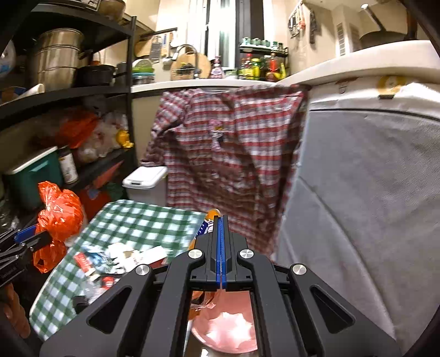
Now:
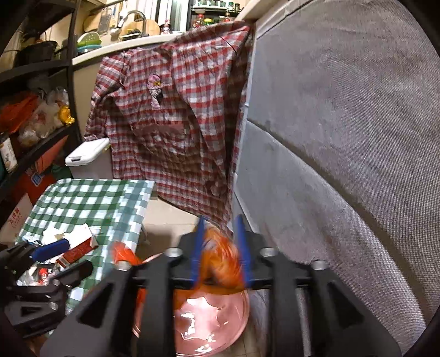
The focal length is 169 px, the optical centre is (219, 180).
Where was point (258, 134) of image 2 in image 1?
[306, 192]
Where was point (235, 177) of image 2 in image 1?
[283, 219]
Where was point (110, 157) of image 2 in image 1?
[166, 184]
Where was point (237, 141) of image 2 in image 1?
[288, 190]
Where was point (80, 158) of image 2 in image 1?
[140, 183]
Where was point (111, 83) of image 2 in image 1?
[173, 119]
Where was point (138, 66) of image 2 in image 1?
[200, 108]
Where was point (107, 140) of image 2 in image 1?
[165, 169]
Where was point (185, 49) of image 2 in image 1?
[247, 103]
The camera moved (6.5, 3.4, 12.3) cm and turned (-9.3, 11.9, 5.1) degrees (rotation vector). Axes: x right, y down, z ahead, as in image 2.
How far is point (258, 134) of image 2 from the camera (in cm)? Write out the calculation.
Same point in image 1: (306, 192)
Lens distortion: too large to triangulate
Depth by eye: about 30.7 cm
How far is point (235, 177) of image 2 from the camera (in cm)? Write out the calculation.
Same point in image 1: (283, 219)
Lens distortion: too large to triangulate
Depth by eye: about 46.2 cm
